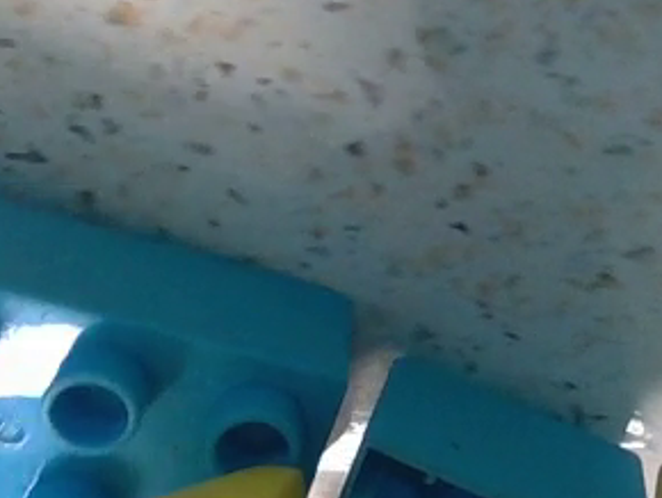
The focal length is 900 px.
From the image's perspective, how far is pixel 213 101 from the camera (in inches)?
4.25

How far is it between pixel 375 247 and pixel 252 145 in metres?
0.019

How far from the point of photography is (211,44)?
0.106 m

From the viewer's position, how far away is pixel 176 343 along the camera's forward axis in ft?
0.314

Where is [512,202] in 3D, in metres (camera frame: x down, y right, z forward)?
(-0.005, 0.021, 0.103)

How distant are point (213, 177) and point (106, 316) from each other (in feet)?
0.077

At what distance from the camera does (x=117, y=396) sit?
9.8cm

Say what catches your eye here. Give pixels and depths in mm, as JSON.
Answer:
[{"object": "upturned blue brick", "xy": [485, 496], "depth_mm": 90}]

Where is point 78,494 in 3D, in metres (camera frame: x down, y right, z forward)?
(0.026, -0.026, 0.101)

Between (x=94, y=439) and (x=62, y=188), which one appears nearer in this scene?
(x=94, y=439)

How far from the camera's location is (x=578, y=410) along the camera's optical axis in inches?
4.32

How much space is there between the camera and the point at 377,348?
0.373ft

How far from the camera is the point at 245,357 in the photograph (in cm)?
9.5

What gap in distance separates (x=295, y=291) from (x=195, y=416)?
20 millimetres

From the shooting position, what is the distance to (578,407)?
0.359ft
